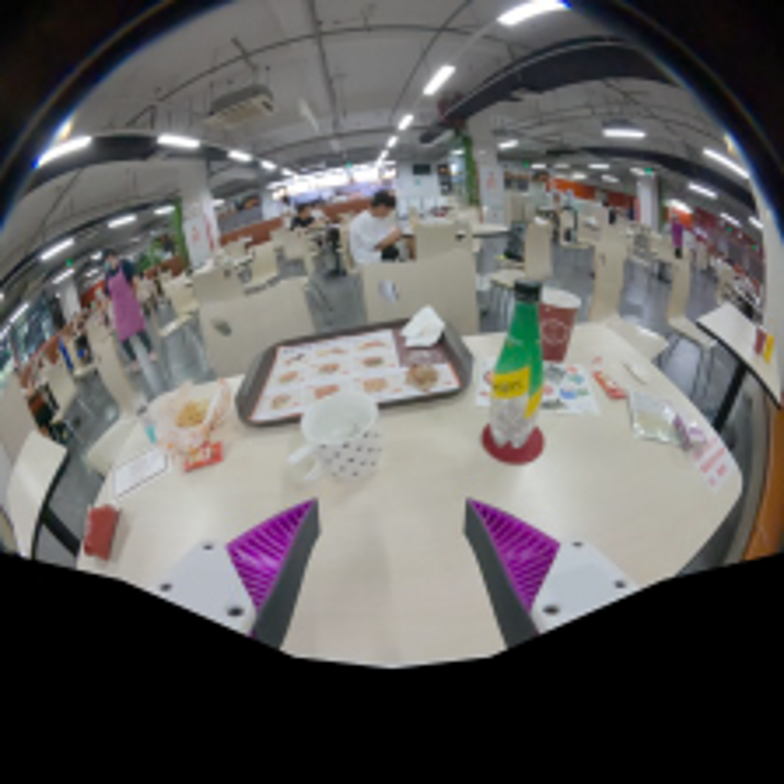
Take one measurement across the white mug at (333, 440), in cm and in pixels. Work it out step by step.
Actual size ≈ 10.3 cm
Edge pixels: (330, 397), (336, 478)
Size in the image = √((336 − 330)² + (478 − 397)²) = 81 px
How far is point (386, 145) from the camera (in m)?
5.741
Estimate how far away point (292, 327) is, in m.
0.817
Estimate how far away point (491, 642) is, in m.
0.189
